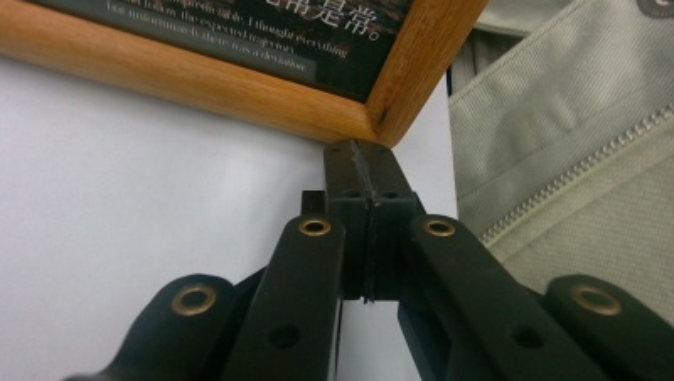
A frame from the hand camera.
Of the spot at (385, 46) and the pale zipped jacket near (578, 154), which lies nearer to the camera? The spot at (385, 46).
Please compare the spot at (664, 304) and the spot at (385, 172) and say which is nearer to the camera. The spot at (385, 172).
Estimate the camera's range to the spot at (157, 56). 92 mm.
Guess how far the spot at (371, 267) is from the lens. 81 mm.
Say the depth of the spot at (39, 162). 90 mm.
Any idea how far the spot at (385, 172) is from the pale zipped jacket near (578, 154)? 93 mm.
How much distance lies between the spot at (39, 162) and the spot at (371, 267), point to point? 86 mm.
